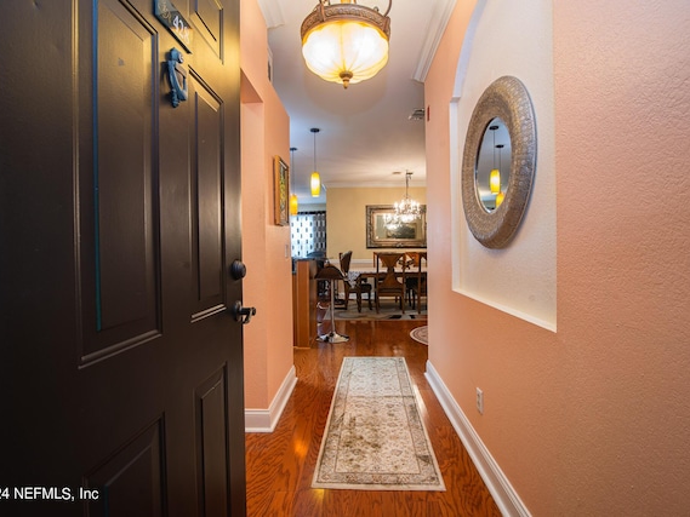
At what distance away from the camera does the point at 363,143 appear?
5.07 metres

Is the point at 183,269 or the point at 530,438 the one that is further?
the point at 530,438

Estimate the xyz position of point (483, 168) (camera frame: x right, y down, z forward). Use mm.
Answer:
(714, -463, 1726)

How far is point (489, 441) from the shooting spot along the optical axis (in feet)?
5.18

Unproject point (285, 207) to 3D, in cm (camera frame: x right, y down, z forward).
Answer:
(-44, -38, 256)

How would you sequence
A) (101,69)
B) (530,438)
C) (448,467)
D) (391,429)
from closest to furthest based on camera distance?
(101,69) → (530,438) → (448,467) → (391,429)

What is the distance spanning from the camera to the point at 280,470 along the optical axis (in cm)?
174

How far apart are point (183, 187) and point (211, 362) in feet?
1.60

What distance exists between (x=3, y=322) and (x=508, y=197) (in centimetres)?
151

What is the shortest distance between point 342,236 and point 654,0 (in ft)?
23.5

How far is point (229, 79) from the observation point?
3.67ft

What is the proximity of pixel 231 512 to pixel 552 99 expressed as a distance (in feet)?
5.59

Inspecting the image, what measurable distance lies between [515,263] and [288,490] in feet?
4.83

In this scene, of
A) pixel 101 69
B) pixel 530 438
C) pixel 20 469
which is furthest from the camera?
pixel 530 438

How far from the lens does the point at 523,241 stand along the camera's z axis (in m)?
1.38

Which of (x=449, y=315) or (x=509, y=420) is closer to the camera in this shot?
(x=509, y=420)

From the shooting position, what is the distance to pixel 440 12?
218cm

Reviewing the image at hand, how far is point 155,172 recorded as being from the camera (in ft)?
2.42

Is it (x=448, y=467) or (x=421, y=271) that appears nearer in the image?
(x=448, y=467)

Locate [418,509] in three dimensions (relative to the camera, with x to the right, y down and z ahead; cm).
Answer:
(32, 108, 144)

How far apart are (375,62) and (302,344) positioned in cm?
298

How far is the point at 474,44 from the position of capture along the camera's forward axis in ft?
6.05

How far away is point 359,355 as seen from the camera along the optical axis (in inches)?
143
